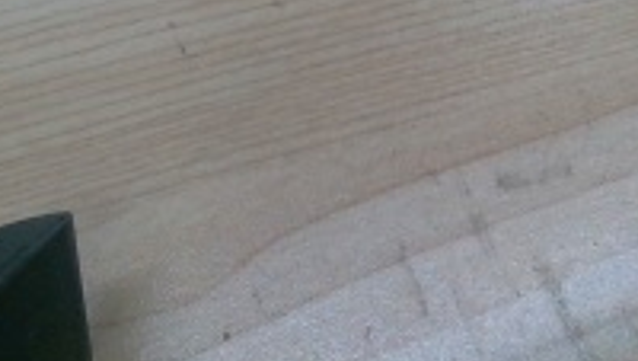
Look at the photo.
Pixel (221, 174) appears at a camera distance of 0.111 metres.
Along the camera's viewing axis, pixel (575, 234) is 0.103 metres out.
Judging by eye, pixel (374, 269) is 0.102 metres from the camera.
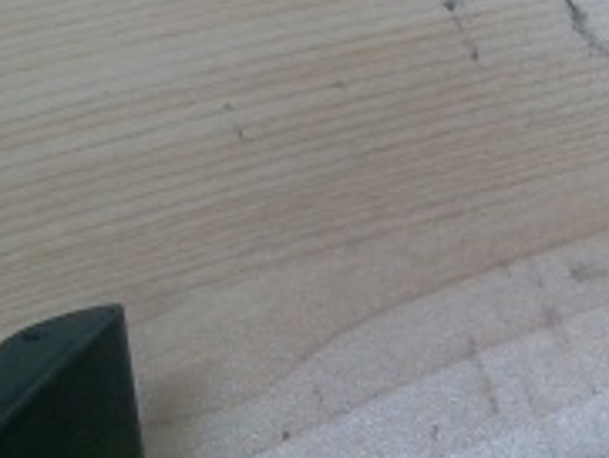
Pixel (543, 240) appears at a camera distance of 0.107 metres.
Along the camera's viewing axis, pixel (573, 220) is 0.108 metres out.
Judging by eye, pixel (442, 102) is 0.123 metres from the camera.
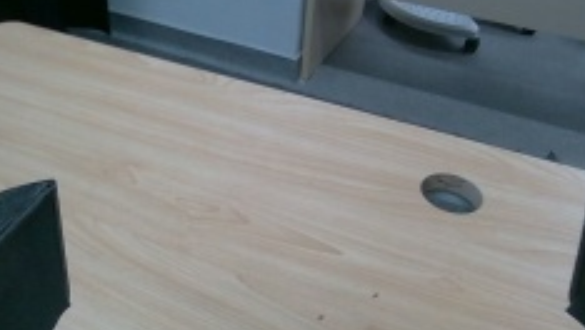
Pixel (78, 236) appears at a camera distance of 0.377 metres.
Along the camera's viewing axis, pixel (208, 156) is 0.461 metres out.
Judging by eye, pixel (168, 8) is 1.809 metres from the camera.
